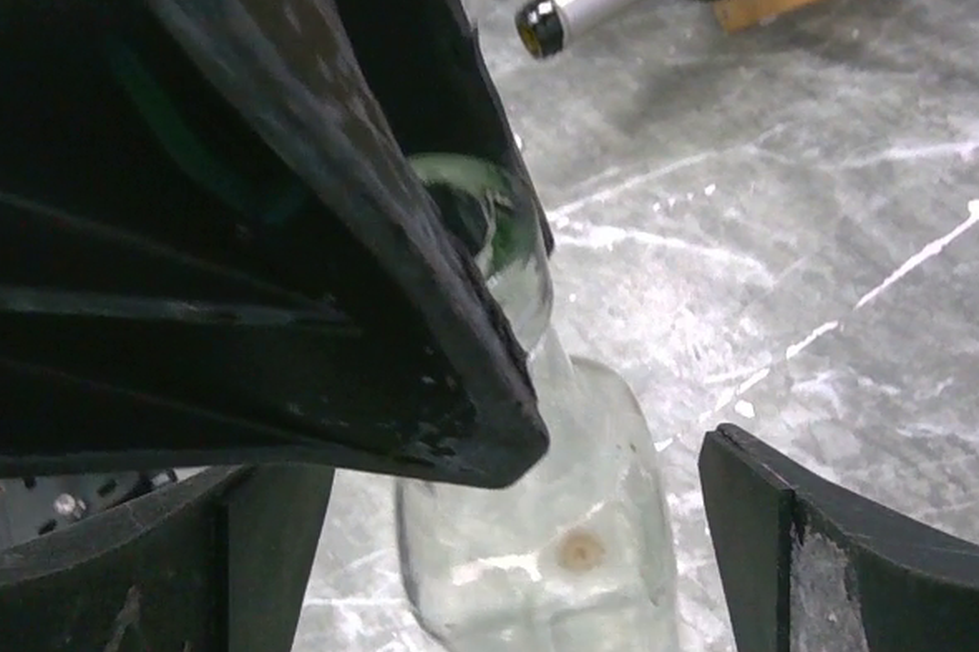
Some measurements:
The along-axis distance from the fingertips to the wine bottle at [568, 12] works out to 269 millimetres.
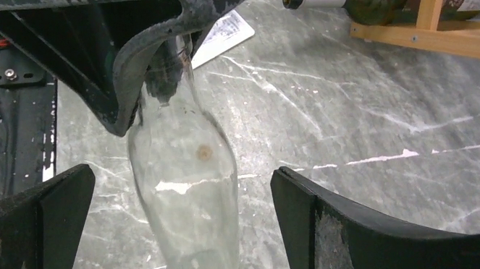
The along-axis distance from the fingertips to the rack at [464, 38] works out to 181 millimetres.
